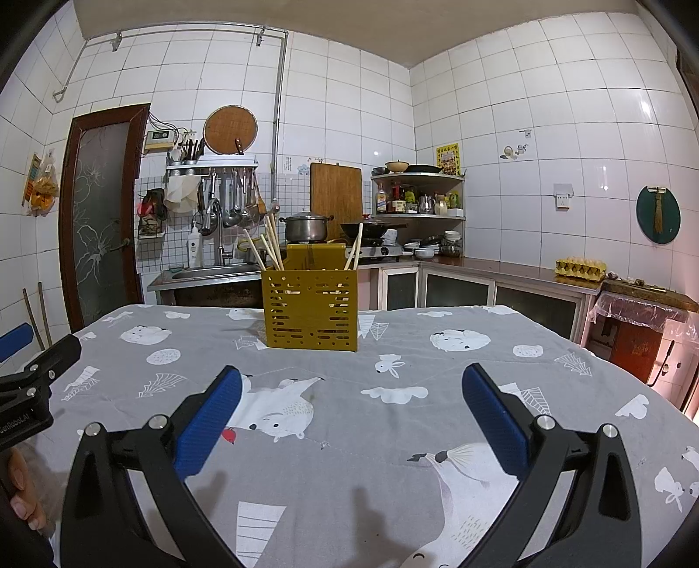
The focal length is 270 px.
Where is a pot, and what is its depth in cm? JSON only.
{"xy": [304, 227], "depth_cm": 144.8}
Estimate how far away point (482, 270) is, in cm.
129.6
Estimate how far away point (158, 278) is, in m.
1.10
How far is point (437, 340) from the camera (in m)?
0.44
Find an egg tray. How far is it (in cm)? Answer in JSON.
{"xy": [573, 267], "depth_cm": 105.7}
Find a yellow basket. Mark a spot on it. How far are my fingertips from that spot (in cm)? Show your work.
Where the fingertips would meet: pixel (352, 361), depth ≈ 12.9 cm
Yellow basket: pixel (309, 306), depth ≈ 41.2 cm
Forward = object depth - fingertip depth = 41.2 - 12.9 = 28.3 cm
Right of the fingertips ≈ -6.4 cm
Down from the fingertips ≈ -0.6 cm
Straight-line distance = √(forward² + right² + down²) = √(28.3² + (-6.4)² + (-0.6)²) = 29.0 cm
